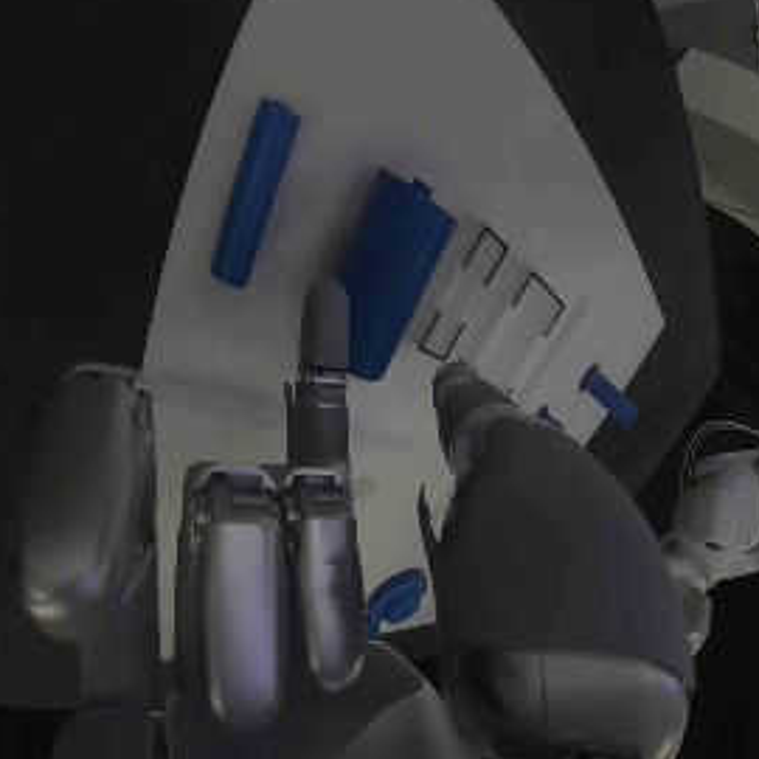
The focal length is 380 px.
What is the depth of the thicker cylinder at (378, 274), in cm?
13.5
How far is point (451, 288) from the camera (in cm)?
16.6
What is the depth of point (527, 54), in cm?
12.4
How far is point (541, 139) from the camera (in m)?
0.149
